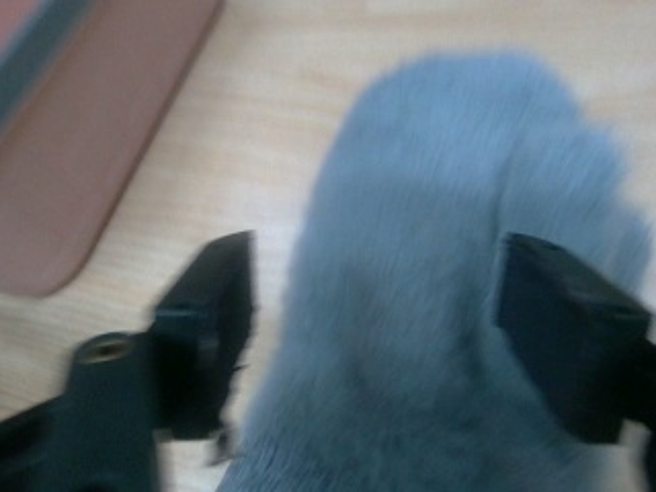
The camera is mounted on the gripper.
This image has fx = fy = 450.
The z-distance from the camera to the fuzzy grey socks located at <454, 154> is 0.120m.
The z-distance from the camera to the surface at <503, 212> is 0.104m.
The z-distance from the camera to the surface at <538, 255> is 0.086m.
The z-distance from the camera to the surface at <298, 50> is 0.270m.
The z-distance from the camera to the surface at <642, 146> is 0.183m.
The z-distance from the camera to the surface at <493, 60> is 0.151m.
